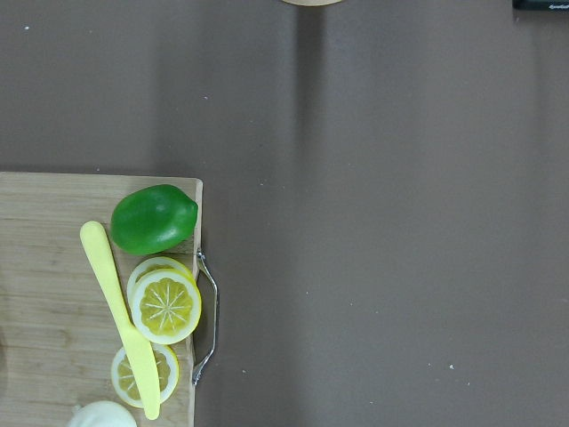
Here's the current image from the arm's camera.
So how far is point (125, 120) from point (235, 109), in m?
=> 0.100 m
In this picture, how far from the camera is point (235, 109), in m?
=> 0.361 m
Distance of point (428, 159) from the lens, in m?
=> 0.348 m
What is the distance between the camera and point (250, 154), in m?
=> 0.360 m
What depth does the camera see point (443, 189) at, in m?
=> 0.347 m
